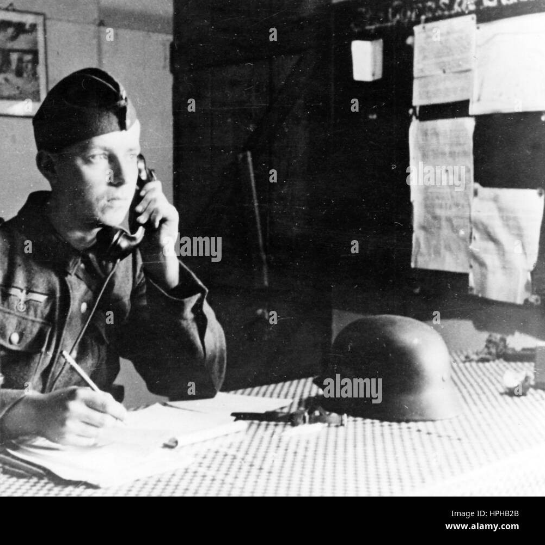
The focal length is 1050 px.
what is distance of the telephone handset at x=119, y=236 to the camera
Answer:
approximately 212.5 cm
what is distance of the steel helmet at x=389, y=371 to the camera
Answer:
approximately 193.8 cm
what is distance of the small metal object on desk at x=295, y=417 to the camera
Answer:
approximately 192.4 cm
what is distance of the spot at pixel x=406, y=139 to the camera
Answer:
approximately 243.0 cm
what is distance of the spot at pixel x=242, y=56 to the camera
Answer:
approximately 243.8 cm
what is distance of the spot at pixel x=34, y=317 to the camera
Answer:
approximately 206.7 cm
